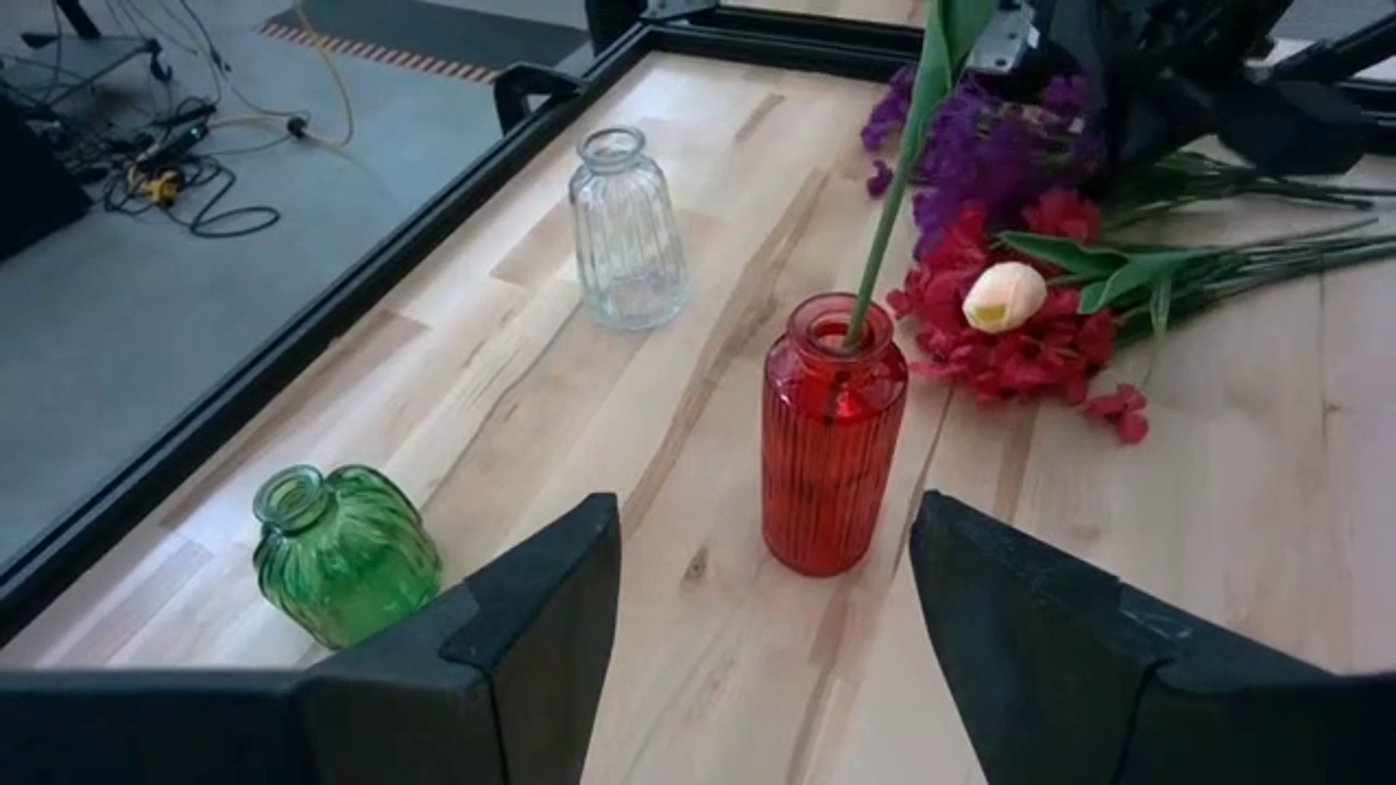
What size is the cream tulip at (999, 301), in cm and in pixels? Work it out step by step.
True size: about 3.9 cm
Endpoints: (973, 328), (1032, 269)
Apparent size = sqrt((1032 - 973)^2 + (328 - 269)^2) = 83 px
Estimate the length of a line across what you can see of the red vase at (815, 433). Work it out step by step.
True size: about 4.7 cm
Endpoints: (764, 431), (894, 438)
Apparent size = sqrt((894 - 764)^2 + (438 - 431)^2) = 130 px
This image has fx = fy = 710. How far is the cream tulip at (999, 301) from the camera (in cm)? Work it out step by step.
Depth = focal length * true size / apparent size = 710 * 3.9 / 83 = 33.4 cm
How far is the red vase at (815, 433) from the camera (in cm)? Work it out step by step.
Depth = focal length * true size / apparent size = 710 * 4.7 / 130 = 25.7 cm
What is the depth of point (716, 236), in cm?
48.6
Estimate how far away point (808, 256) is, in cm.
46.5
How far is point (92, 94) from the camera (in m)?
2.63
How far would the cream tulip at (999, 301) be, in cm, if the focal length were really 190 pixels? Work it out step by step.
Depth = focal length * true size / apparent size = 190 * 3.9 / 83 = 8.9 cm
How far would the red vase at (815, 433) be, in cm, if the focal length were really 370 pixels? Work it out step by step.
Depth = focal length * true size / apparent size = 370 * 4.7 / 130 = 13.4 cm
